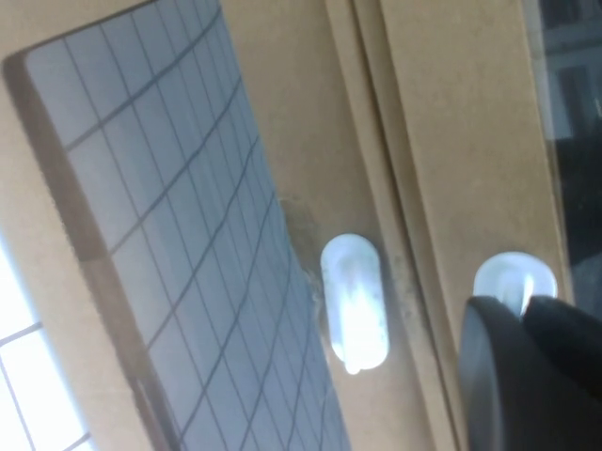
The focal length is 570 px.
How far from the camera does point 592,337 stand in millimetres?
92

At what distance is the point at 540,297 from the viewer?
4.48 inches

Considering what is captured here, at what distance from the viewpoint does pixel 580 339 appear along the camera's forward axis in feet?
0.301

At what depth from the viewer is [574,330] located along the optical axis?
9.5 centimetres

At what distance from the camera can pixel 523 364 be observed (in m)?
0.083

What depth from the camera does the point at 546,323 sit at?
100 mm
